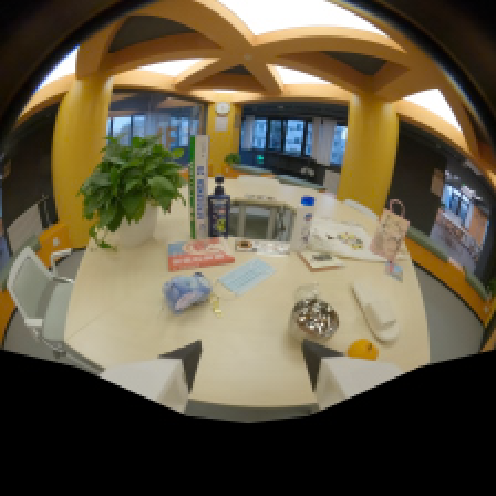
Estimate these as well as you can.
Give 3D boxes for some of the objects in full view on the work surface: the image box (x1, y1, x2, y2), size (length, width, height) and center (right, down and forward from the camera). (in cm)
1. blue pouch: [162, 272, 213, 314], [10.3, 6.3, 7.2], [-13.9, 11.3, 42.6] cm

